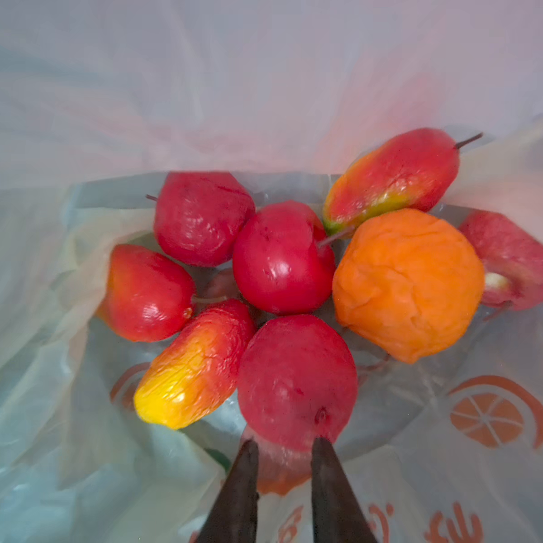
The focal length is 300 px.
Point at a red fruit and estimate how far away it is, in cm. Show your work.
Pixel: (284, 270)
Edge pixels: (233, 265), (332, 251)
Span in the image = sqrt((332 - 233)^2 + (265 - 251)^2) = 100 px
Actual span: about 5.5 cm
Depth = focal length * actual span / span in the image = 300 * 5.5 / 100 = 16.5 cm
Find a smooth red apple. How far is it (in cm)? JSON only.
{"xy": [526, 276], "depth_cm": 15.2}
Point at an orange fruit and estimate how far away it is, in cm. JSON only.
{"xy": [408, 283], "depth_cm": 13.1}
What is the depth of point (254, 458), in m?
0.086
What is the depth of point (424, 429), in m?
0.166
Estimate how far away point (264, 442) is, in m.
0.166
